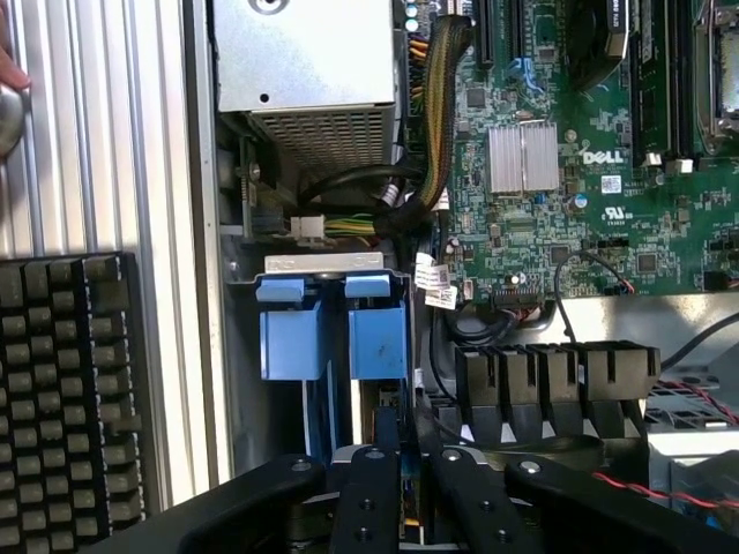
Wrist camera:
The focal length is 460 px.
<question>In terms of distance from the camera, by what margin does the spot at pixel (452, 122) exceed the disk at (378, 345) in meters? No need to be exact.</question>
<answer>0.05 m.</answer>
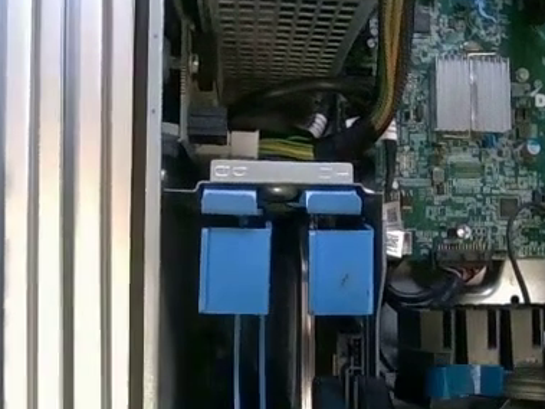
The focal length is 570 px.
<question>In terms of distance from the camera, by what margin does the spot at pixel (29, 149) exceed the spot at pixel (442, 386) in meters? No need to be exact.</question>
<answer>0.11 m.</answer>
